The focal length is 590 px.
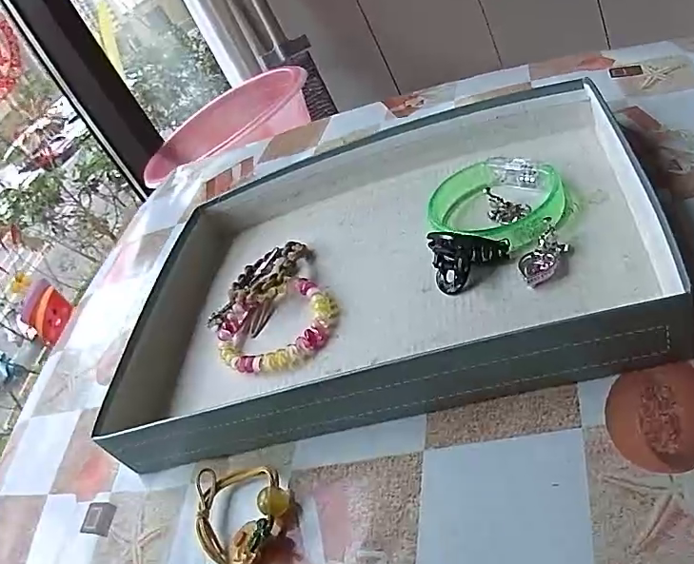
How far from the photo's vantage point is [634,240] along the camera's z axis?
0.838ft

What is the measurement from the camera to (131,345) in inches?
13.14

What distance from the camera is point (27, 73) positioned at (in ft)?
3.466

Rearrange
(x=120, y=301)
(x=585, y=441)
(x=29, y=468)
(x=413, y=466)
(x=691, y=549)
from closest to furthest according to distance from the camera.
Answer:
(x=691, y=549)
(x=585, y=441)
(x=413, y=466)
(x=29, y=468)
(x=120, y=301)

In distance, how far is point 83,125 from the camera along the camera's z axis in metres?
1.200

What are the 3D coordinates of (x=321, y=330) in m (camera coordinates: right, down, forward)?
(-0.013, 0.024, 0.297)

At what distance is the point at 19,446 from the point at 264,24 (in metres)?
1.290

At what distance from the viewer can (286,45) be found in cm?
144.2

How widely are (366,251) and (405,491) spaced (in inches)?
6.28

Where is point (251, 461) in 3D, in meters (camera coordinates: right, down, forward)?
(-0.046, 0.082, 0.264)

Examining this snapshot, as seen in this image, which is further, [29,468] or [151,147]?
[151,147]

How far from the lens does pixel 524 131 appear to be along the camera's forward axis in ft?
1.184

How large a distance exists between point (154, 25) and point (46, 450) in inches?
55.78

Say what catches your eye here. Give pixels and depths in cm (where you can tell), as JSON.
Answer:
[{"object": "beaded bracelet", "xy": [283, 338]}, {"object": "tray", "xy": [399, 384], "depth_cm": 22.4}]

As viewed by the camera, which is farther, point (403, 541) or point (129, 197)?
point (129, 197)

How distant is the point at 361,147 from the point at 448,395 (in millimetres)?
215

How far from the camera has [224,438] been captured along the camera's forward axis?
26.2cm

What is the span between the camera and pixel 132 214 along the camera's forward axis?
1.302m
